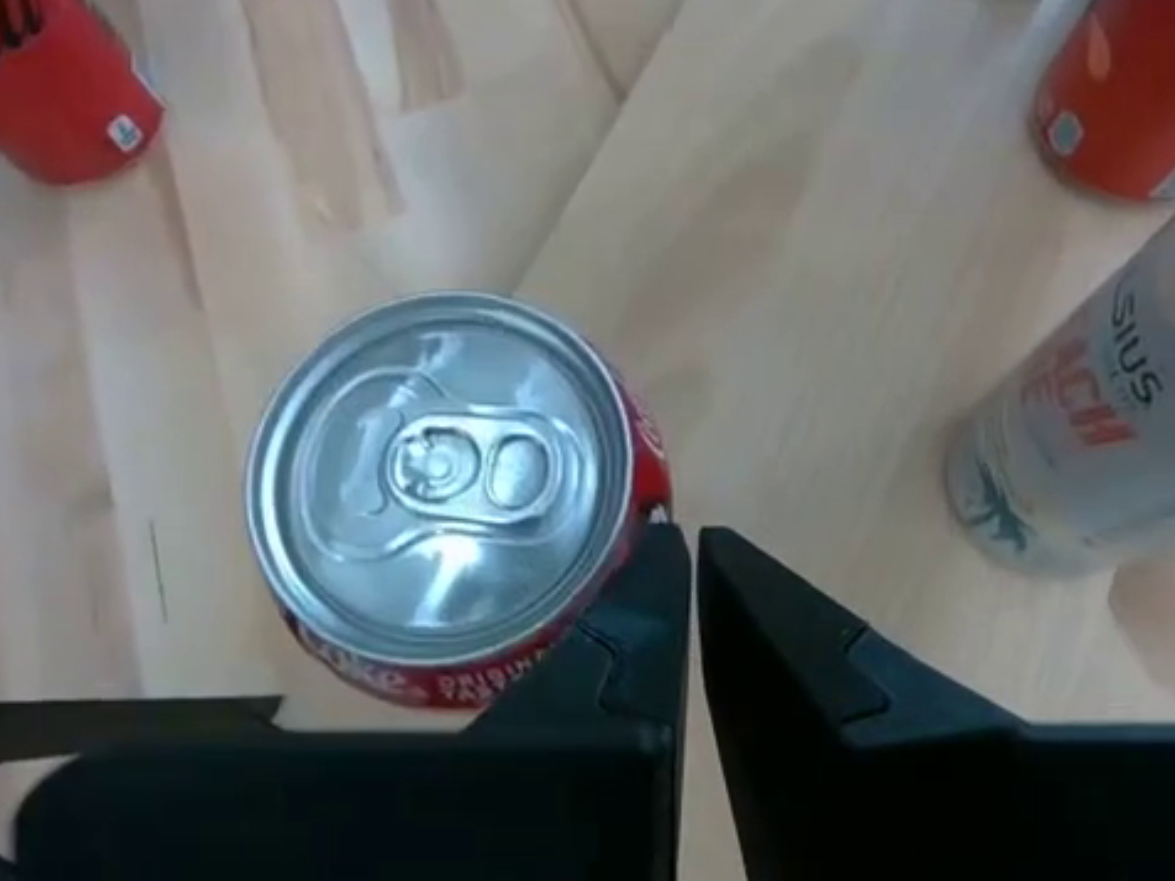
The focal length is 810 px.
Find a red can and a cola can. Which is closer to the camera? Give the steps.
Red can: pixel (18, 55), depth ≈ 27.2 cm
Cola can: pixel (462, 487), depth ≈ 11.2 cm
Depths: 11.2 < 27.2
Closer to the camera: cola can
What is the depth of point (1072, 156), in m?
0.255
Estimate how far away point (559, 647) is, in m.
0.071
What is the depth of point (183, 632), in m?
0.272
